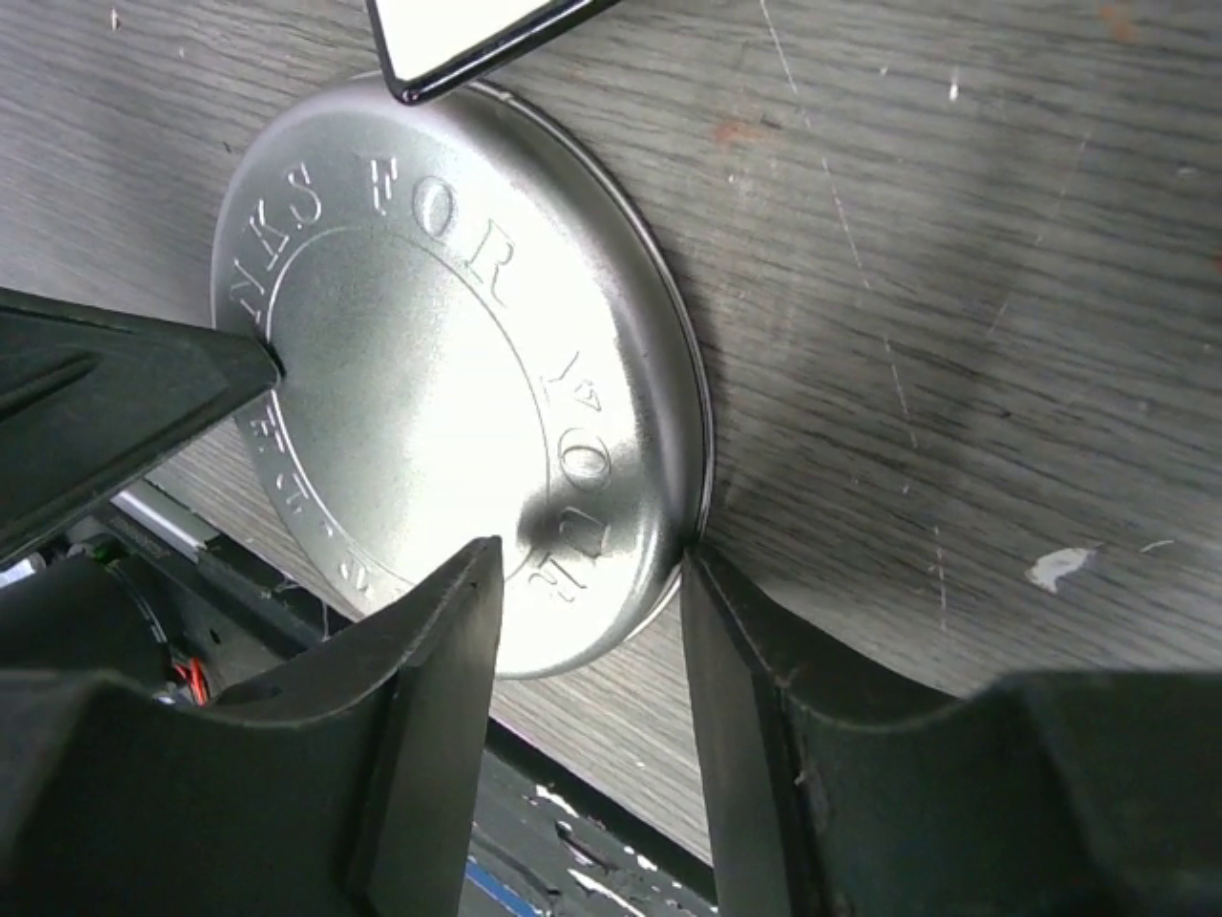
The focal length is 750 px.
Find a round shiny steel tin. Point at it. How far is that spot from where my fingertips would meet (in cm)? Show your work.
Where the fingertips would meet: pixel (589, 557), depth ≈ 14.9 cm
Round shiny steel tin: pixel (461, 295), depth ≈ 13.9 cm
Ahead = object depth − fingertip depth = 13.9 − 14.9 = -1.0 cm
Right of the fingertips ≈ -2.4 cm
Down from the fingertips ≈ -5.0 cm
Straight-line distance = √(ahead² + right² + down²) = √((-1.0)² + (-2.4)² + (-5.0)²) = 5.6 cm
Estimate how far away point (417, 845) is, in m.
0.081
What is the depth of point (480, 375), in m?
0.144
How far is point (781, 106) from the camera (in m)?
0.110
